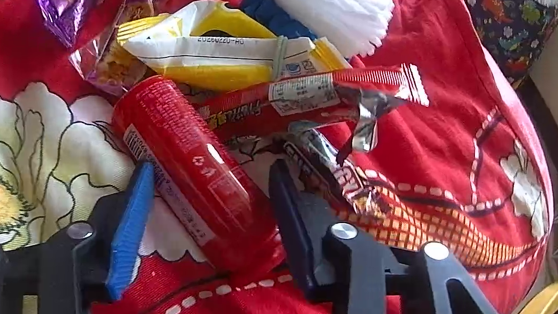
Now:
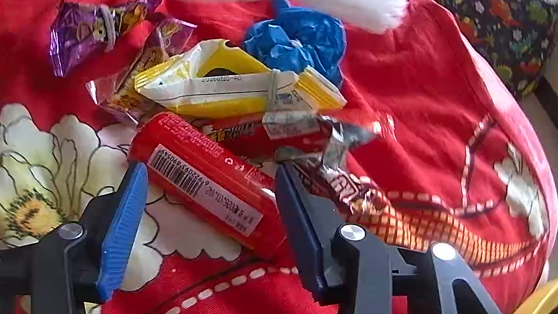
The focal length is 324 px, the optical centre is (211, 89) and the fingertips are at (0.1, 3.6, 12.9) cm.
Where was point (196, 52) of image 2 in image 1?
[190, 11]
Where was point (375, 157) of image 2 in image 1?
[386, 145]
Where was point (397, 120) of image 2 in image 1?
[406, 106]
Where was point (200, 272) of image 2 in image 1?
[183, 276]
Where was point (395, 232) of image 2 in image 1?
[407, 228]
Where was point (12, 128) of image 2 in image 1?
out of view
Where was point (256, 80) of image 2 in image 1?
[260, 46]
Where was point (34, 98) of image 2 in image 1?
out of view
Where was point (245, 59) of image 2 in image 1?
[247, 23]
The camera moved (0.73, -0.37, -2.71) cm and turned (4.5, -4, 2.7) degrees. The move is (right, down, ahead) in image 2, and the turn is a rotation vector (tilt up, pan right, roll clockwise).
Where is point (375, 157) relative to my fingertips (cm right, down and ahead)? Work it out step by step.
In image 1: (386, 145)
Lens distortion: large, but it mostly cancels out here
Without the rotation = (386, 145) rotated by (-4.5, 4, -2.7) degrees = (423, 165)
Disparity in x = 423 - 375 = 48 px
Pixels from centre = 423 - 211 = 212 px
Depth = (focal length * move right - pixels from centre * move ahead) / disparity = (324 * 0.73 - 212 * (-2.71)) / 48 = (236.52 - (-574.52)) / 48 = 811.04 / 48 = 16.9 cm
Right of the camera ~ 9.6 cm
Down from the camera ~ 4.0 cm
From the fingertips = (right, down, depth) - fingertips = (9.6, 4.0, 16.9) - (0.1, 3.6, 12.9) = (9.5, 0.4, 4.0) cm
Between the fingers? no
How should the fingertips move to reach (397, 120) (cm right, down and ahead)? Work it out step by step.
In image 1: (406, 106)
Lens distortion: large, but it mostly cancels out here
Without the rotation = (406, 106) rotated by (-4.5, 4, -2.7) degrees = (441, 123)
Disparity in x = 441 - 397 = 44 px
Pixels from centre = 441 - 211 = 230 px
Depth = (focal length * move right - pixels from centre * move ahead) / disparity = (324 * 0.73 - 230 * (-2.71)) / 44 = (236.52 - (-623.3)) / 44 = 859.82 / 44 = 19.5 cm
Right of the camera ~ 12.8 cm
Down from the camera ~ 2.1 cm
From the fingertips = (right, down, depth) - fingertips = (12.8, 2.1, 19.5) - (0.1, 3.6, 12.9) = (12.7, -1.5, 6.6) cm
Between the fingers? no
